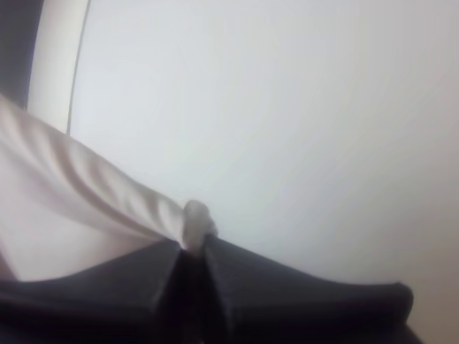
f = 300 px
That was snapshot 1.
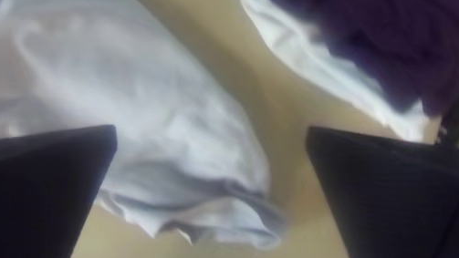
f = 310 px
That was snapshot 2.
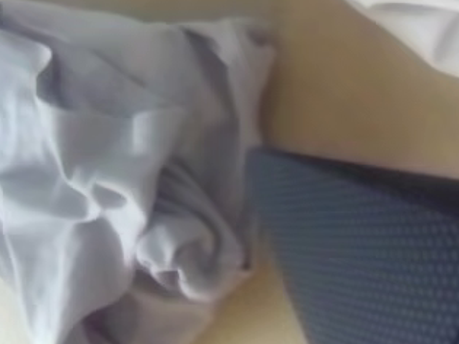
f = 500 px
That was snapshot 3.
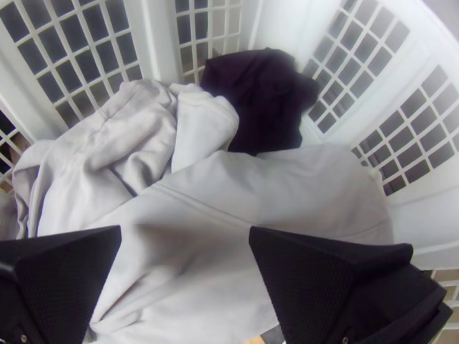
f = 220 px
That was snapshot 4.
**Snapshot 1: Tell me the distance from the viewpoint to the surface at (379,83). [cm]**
64.5

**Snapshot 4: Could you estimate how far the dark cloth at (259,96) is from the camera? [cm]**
27.0

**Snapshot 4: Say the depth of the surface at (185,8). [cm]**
18.5

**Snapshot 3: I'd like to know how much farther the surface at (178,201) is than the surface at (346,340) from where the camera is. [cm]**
10.8

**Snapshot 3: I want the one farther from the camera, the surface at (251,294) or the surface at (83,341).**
surface at (251,294)

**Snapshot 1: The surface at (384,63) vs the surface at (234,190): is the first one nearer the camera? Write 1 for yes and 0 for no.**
1

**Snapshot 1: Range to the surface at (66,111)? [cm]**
127.7

